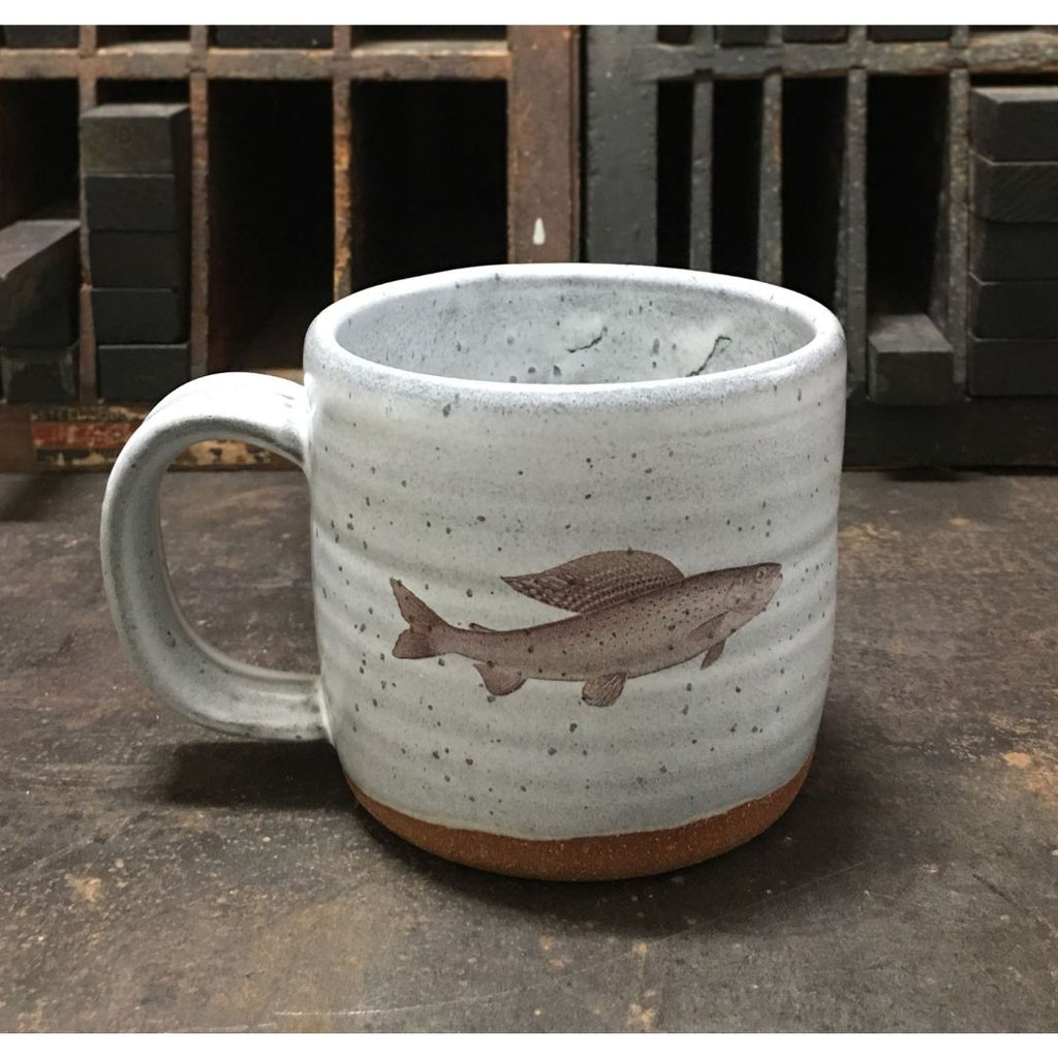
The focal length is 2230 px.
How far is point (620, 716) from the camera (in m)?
0.367
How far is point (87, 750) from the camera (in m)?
0.432
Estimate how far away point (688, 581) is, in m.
0.361
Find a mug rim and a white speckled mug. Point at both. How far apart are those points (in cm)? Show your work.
Mug rim: at (597, 393), depth ~ 35.0 cm
White speckled mug: at (536, 556), depth ~ 35.7 cm
Difference in the image plane ~ 2.7 cm
Depth difference = 35.7 - 35.0 = 0.7 cm
Straight-line distance = sqrt(difference in the image plane**2 + depth difference**2) = sqrt(2.7**2 + 0.7**2) = 2.8 cm
